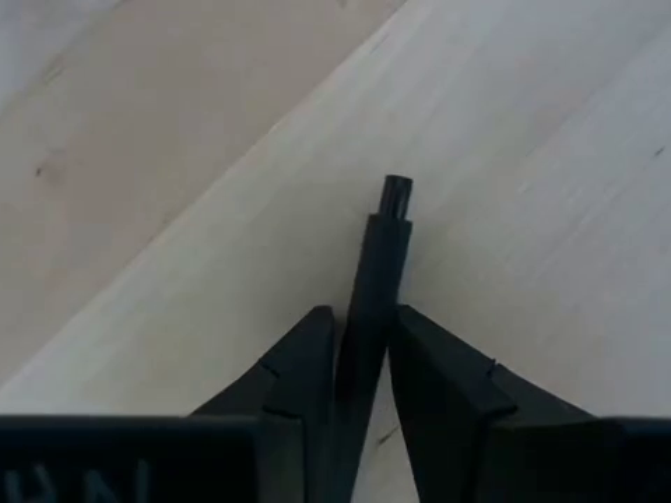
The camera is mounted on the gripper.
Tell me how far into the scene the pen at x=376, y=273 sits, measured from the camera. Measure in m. 0.097
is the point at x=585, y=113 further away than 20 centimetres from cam no
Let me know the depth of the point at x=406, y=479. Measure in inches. 4.1
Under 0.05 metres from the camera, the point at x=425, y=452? no
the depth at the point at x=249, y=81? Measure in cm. 10.1
